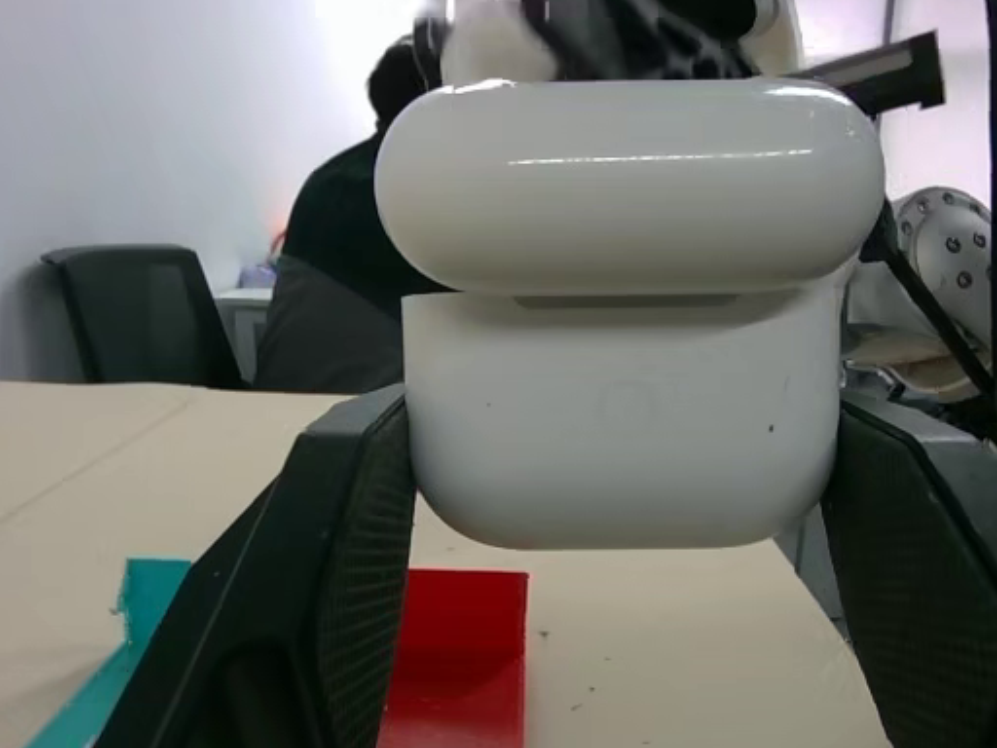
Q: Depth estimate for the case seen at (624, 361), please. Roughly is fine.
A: ~8 cm
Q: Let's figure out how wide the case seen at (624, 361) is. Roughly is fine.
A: ~5 cm
